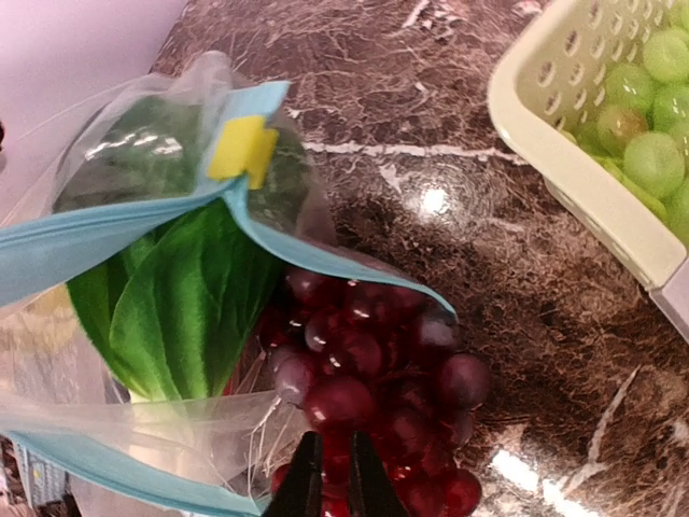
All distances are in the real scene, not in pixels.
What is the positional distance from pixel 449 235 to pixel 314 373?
0.10 meters

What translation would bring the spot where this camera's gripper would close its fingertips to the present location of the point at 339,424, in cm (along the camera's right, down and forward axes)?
(0.1, -0.5, 0.4)

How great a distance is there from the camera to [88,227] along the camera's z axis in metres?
0.07

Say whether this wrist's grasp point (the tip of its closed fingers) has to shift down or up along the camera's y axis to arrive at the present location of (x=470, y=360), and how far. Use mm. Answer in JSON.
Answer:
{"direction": "up", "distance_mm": 18}

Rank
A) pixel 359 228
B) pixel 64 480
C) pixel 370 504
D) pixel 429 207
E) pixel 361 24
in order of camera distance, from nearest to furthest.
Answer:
pixel 370 504, pixel 429 207, pixel 359 228, pixel 361 24, pixel 64 480

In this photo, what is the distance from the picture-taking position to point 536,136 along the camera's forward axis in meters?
0.07

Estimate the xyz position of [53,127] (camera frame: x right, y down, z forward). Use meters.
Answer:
(-0.412, -0.192, 0.407)

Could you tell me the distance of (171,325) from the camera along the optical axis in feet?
0.36

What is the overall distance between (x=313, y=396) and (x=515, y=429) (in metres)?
0.10

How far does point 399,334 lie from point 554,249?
0.263 feet

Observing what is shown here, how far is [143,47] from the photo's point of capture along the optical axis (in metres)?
0.45

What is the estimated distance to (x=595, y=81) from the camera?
4.02 inches

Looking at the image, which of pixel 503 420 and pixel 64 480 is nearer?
pixel 503 420

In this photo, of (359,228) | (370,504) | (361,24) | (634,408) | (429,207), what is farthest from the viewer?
(361,24)

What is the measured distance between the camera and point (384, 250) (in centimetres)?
18.9

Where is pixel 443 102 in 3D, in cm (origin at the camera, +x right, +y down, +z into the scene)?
(5.8, -8.4, 18.0)

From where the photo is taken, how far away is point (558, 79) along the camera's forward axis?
8.9 centimetres

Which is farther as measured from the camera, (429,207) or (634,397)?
(429,207)

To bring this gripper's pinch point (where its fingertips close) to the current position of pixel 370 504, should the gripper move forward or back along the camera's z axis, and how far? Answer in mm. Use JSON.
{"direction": "back", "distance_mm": 33}

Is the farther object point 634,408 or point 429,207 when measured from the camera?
point 429,207

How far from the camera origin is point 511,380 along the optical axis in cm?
14.3

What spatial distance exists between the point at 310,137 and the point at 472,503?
0.22 m

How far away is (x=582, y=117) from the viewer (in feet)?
0.38

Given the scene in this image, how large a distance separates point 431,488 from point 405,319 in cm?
5.9

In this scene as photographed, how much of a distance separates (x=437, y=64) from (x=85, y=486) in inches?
27.86

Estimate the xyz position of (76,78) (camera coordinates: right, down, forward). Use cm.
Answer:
(-37.6, -26.4, 40.2)

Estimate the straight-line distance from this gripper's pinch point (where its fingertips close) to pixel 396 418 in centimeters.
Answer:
2.1
